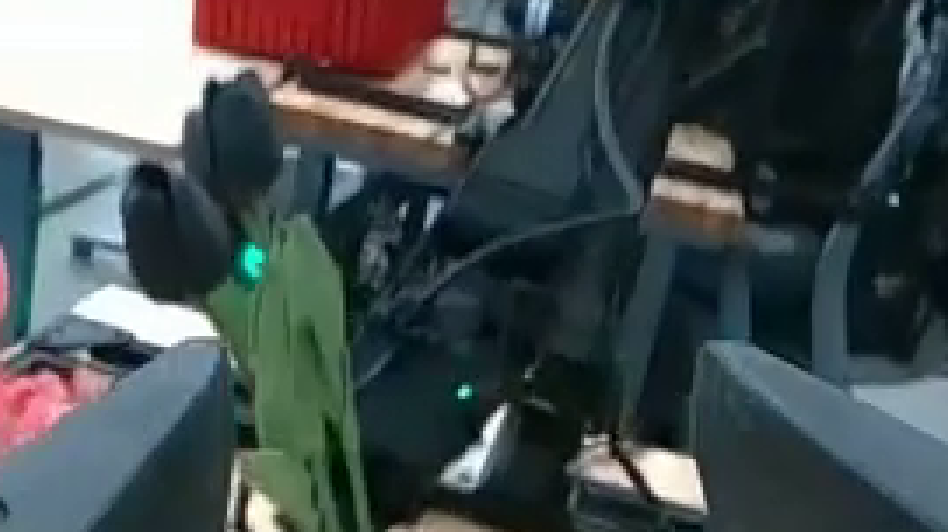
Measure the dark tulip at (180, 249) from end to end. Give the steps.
Actual span: about 3.9 cm
Edge pixels: (180, 176), (180, 299)
Span in pixels = 299 - 176 = 123 px
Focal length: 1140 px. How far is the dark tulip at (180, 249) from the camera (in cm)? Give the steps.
Depth = focal length * actual span / span in pixels = 1140 * 3.9 / 123 = 36.1 cm
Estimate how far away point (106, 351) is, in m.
0.861
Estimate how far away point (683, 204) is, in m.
2.034
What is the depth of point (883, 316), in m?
2.161
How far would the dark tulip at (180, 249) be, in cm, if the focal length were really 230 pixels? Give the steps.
Depth = focal length * actual span / span in pixels = 230 * 3.9 / 123 = 7.3 cm
